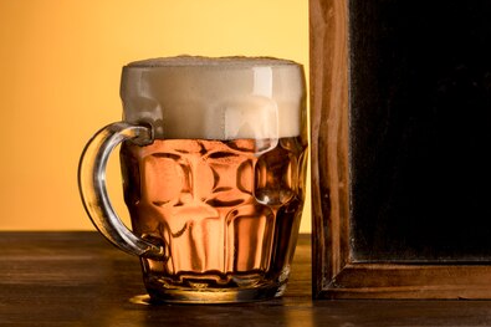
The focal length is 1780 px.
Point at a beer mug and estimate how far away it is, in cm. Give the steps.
Pixel: (205, 175)
Endpoints: (200, 300), (210, 59)
Apparent size = √((210 − 200)² + (300 − 59)²) = 241 px
Actual size ≈ 13.1 cm
Depth = focal length × actual size / apparent size = 1780 × 13.1 / 241 = 96.8 cm
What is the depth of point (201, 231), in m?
0.958
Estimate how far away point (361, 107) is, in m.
0.978
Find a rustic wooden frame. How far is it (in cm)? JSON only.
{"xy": [337, 67], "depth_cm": 97.5}
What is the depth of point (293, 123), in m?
0.987
